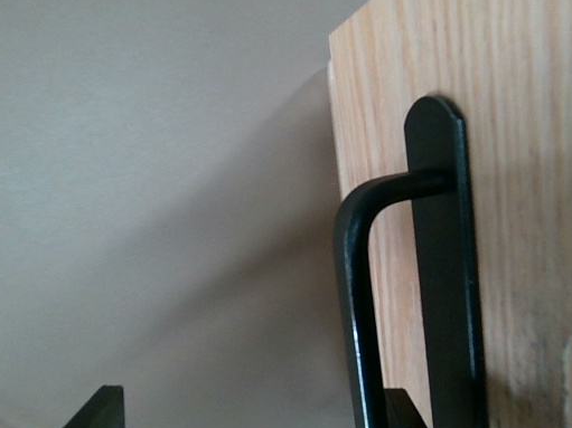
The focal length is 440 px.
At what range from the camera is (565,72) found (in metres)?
0.101

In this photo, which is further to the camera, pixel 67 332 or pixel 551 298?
pixel 67 332

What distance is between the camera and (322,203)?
14.57 inches

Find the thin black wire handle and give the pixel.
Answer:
(353,294)

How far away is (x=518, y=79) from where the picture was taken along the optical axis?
0.113 m

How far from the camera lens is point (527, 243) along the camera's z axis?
0.116 metres

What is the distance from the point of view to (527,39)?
0.109 meters

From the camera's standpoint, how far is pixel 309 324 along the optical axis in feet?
1.252

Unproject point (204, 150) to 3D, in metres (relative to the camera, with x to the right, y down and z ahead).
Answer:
(-0.065, -0.050, 0.348)

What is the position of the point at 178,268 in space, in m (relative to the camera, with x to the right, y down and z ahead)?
(-0.088, 0.045, 0.354)

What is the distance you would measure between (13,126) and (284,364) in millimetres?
289

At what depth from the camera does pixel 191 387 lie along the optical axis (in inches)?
14.43

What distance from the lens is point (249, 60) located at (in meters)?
0.345

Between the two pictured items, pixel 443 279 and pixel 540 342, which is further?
pixel 443 279

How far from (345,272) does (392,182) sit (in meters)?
0.031

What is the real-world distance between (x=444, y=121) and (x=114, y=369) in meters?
0.329

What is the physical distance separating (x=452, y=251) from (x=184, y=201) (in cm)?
25.1

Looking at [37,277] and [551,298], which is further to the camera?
[37,277]
